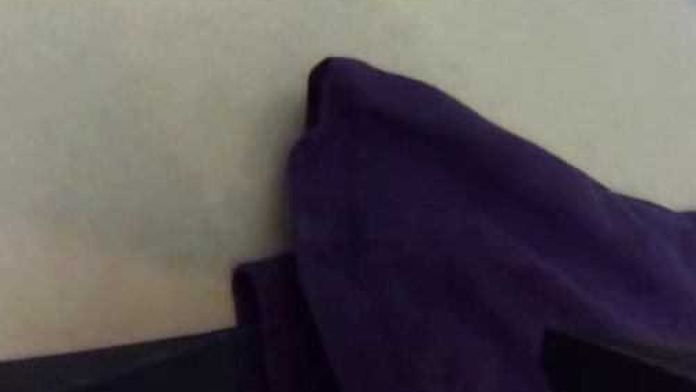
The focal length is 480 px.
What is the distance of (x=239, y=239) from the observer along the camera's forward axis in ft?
0.446

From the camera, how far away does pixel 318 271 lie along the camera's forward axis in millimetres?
142

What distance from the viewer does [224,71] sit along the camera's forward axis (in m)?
0.140

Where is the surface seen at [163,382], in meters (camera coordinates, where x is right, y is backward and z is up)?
(-0.029, -0.067, -0.028)

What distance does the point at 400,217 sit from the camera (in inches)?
6.16

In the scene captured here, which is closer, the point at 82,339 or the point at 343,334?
the point at 82,339

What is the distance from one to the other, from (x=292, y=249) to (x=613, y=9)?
0.277m

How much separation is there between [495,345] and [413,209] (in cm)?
6.2

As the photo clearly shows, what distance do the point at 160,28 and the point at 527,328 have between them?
0.168 metres

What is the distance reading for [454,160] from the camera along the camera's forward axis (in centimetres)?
16.5

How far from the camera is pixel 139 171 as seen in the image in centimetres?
12.4

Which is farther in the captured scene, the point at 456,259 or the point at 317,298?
the point at 456,259

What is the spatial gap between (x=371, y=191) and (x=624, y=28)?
0.819 feet

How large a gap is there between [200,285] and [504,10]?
18.2cm

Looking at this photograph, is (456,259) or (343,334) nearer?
(343,334)

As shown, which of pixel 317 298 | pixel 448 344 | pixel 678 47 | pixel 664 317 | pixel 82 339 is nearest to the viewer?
pixel 82 339

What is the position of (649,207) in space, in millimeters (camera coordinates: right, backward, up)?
(177, -244, -5)

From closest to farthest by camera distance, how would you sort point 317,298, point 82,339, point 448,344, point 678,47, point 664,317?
point 82,339 < point 317,298 < point 448,344 < point 664,317 < point 678,47

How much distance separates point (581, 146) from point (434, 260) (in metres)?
0.122

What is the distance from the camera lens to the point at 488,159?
0.551 feet

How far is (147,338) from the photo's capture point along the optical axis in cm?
11.9

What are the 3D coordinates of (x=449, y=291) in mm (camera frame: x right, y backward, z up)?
(35, -163, -33)

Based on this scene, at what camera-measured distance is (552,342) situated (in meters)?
0.095
